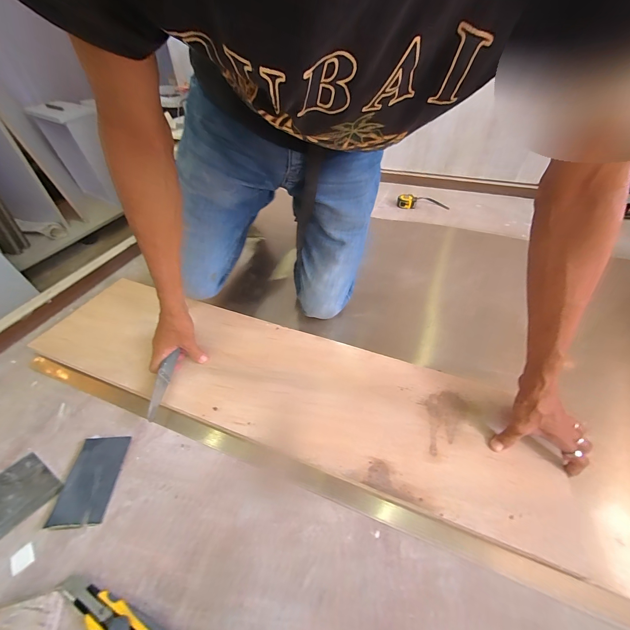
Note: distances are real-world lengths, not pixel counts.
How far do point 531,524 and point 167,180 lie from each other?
0.638 metres

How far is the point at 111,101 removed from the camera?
0.870 ft

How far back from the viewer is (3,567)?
0.345m

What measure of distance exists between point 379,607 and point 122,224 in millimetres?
2011

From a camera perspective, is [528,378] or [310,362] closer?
[528,378]

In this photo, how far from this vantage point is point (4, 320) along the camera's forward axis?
0.582 metres

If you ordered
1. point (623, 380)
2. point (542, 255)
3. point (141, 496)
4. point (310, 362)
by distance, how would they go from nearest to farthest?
1. point (542, 255)
2. point (141, 496)
3. point (310, 362)
4. point (623, 380)

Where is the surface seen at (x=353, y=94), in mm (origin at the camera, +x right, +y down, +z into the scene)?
(29, -164, 208)

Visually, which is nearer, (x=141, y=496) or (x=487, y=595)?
(x=487, y=595)

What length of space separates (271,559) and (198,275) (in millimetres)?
460

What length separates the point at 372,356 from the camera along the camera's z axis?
565 mm

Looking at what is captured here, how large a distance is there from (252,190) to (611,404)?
1.319 m

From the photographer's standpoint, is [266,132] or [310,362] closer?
[266,132]

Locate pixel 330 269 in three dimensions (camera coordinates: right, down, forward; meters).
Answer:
(0.030, -0.088, 0.546)

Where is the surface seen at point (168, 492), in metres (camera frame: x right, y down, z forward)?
(-0.212, 0.257, 0.405)

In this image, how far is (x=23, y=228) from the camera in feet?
4.458

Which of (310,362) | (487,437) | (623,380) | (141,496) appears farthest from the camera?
(623,380)

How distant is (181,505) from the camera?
1.294 feet

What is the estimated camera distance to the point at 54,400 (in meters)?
0.502

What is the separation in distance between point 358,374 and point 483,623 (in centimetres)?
34.2

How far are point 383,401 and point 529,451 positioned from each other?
0.743 ft

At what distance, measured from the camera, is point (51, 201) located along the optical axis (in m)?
1.534

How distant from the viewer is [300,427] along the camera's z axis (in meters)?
0.462
